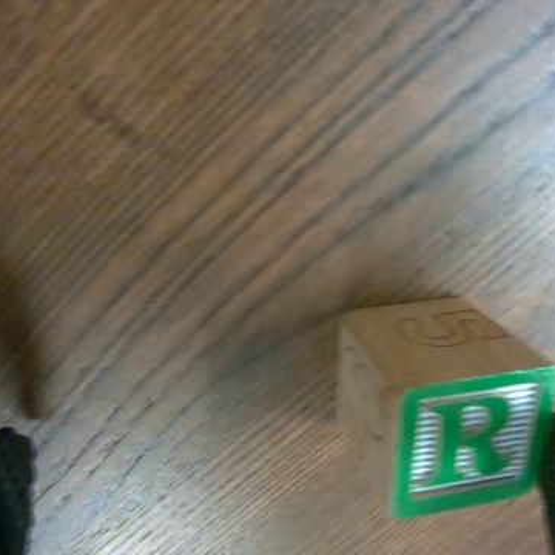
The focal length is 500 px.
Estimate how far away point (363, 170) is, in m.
0.10
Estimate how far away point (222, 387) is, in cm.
11.1
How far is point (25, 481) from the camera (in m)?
0.09
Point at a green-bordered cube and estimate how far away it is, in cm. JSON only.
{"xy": [447, 387], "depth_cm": 8.4}
